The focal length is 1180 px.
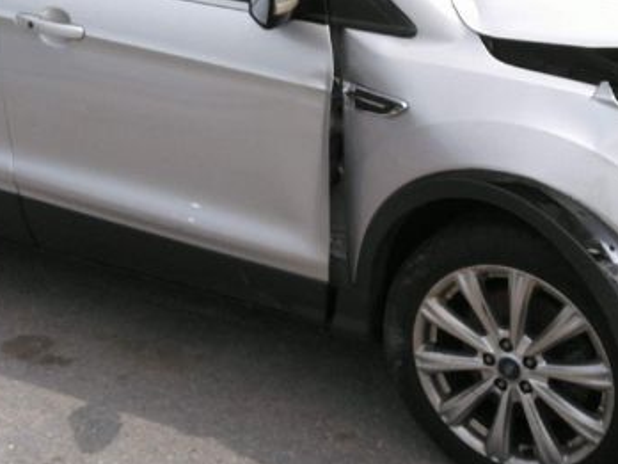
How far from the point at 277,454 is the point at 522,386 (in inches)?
31.6

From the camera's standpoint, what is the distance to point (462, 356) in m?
3.12

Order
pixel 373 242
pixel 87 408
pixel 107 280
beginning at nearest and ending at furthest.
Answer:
pixel 373 242
pixel 87 408
pixel 107 280

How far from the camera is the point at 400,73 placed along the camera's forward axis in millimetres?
3009

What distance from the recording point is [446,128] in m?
2.93

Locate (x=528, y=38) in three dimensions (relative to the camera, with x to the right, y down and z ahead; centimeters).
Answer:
(54, -48, 288)

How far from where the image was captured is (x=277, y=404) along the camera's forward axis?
12.2 ft

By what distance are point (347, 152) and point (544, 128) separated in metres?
0.58

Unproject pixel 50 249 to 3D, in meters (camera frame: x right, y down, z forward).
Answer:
(-0.86, 0.06, 3.99)

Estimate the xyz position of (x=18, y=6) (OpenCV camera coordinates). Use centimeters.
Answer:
(-90, -70, 366)

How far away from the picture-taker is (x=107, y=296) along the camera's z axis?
4.50m

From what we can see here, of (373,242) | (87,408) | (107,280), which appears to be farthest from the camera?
(107,280)

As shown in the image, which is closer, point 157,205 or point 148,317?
point 157,205

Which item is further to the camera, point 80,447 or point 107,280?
point 107,280

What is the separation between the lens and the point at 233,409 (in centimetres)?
369

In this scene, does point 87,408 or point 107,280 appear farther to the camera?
point 107,280

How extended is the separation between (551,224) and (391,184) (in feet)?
1.56

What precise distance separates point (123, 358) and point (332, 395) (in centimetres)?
76

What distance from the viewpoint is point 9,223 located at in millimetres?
4014

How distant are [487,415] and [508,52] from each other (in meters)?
0.98

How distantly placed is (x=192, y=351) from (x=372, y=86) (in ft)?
4.56

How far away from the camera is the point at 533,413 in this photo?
9.92 ft

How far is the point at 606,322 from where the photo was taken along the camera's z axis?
2787 millimetres
